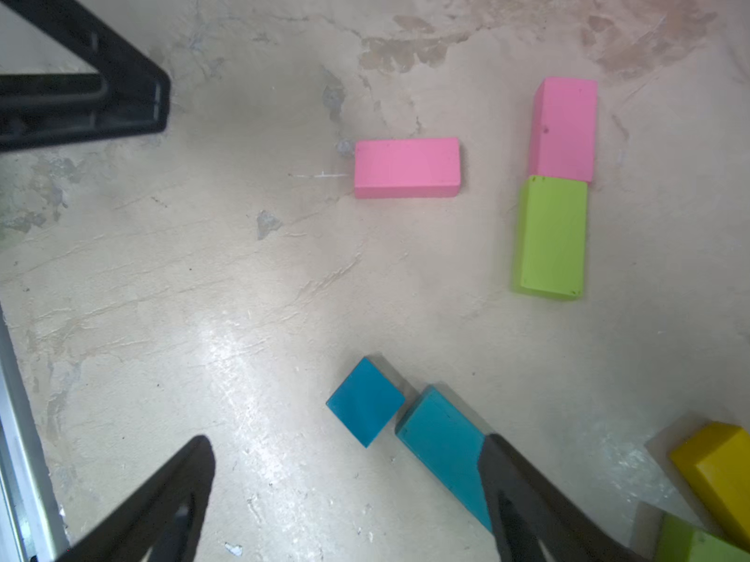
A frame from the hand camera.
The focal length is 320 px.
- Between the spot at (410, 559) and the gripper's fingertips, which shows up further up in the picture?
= the gripper's fingertips
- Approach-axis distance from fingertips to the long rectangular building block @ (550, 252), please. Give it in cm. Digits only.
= 9.2
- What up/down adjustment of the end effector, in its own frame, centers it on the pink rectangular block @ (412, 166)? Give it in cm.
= up by 6.0
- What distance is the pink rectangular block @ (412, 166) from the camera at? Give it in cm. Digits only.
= 18.3
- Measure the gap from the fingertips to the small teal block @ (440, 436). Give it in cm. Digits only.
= 7.9
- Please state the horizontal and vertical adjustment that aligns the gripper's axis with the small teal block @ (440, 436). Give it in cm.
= right by 4.6 and down by 4.7
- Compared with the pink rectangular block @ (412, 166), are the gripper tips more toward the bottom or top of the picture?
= bottom
